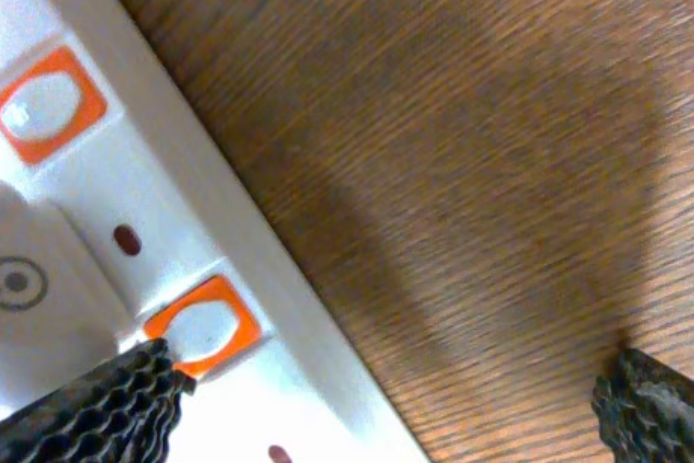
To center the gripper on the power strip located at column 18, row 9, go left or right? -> Left, I think.
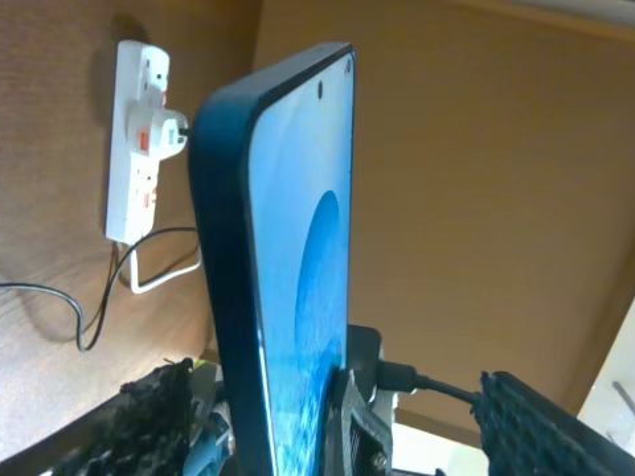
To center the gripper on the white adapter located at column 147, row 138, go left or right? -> Left, I think.
